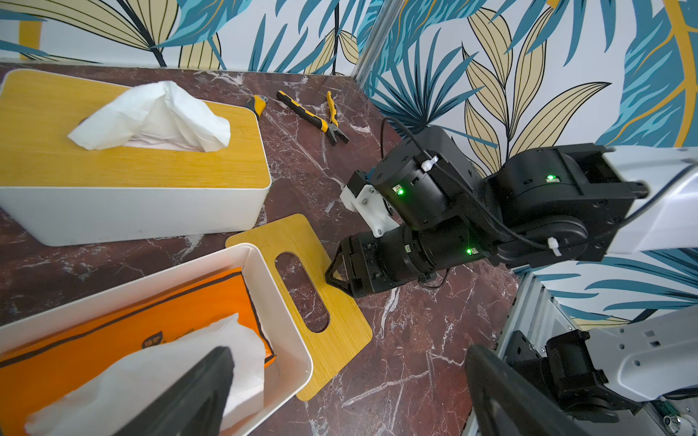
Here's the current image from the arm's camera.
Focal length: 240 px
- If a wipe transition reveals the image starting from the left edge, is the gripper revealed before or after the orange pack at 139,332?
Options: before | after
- after
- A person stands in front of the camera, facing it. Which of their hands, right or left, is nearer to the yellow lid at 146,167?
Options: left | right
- right
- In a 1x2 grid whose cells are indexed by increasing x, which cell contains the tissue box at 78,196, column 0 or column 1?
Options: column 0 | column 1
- column 0
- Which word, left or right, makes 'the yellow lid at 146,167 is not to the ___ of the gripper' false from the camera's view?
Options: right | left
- left
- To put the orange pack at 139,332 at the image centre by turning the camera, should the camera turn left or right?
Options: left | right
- left
